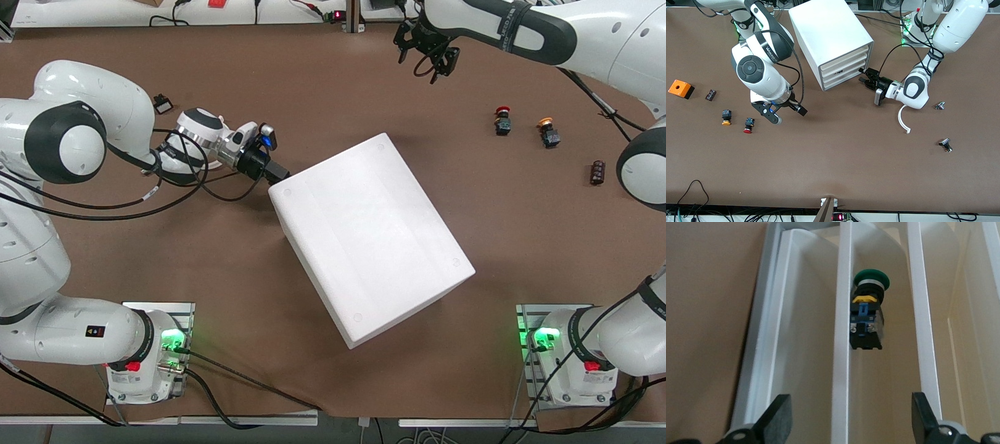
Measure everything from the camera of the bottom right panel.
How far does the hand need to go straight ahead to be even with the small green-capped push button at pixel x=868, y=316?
73mm
